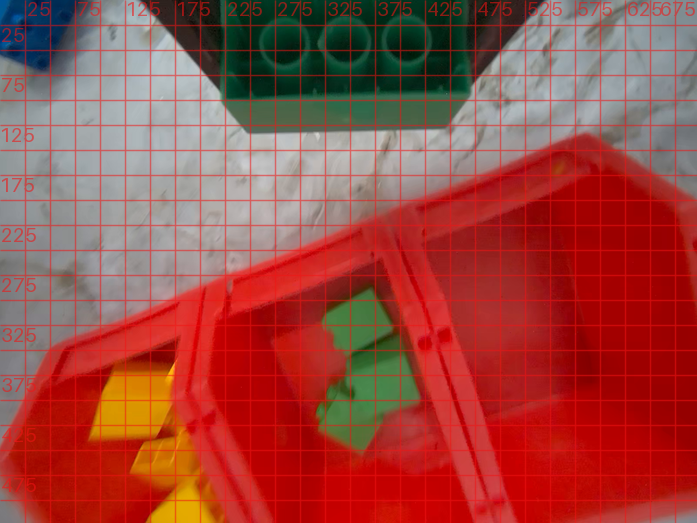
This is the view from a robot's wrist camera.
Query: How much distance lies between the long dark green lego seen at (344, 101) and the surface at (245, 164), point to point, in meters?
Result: 0.150 meters.
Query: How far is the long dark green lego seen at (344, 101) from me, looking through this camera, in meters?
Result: 0.071 meters.
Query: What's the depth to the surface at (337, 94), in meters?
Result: 0.069 meters.
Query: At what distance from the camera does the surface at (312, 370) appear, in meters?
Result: 0.226 meters.
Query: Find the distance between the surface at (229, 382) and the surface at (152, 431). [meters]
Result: 0.097 meters.
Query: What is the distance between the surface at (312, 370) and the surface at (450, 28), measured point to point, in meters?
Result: 0.211 meters.
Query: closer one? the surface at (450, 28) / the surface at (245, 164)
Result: The surface at (450, 28).
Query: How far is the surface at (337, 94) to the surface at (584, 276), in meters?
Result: 0.206 meters.
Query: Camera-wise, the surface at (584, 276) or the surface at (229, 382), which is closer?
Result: The surface at (229, 382).
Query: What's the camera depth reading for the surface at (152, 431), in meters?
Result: 0.208 meters.
